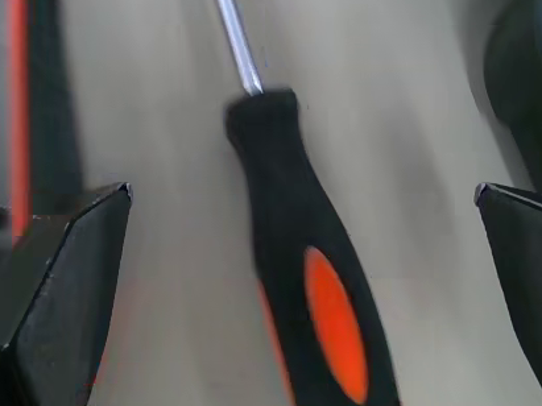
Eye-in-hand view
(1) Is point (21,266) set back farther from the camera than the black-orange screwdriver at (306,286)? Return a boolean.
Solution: false
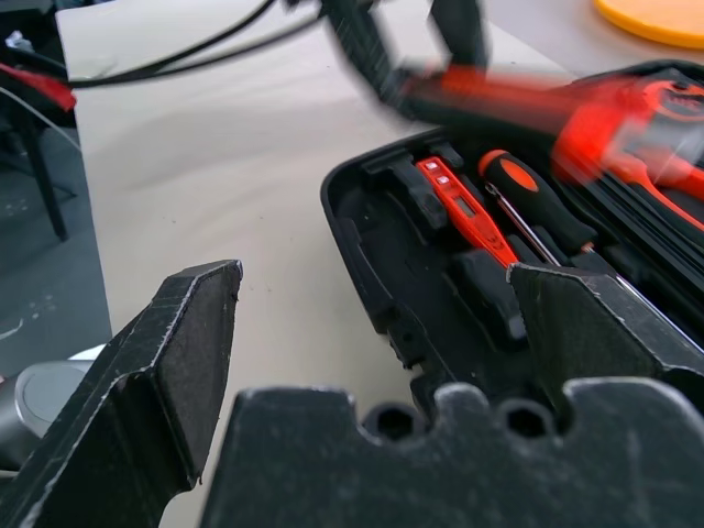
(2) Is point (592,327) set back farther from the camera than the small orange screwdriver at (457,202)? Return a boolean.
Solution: false
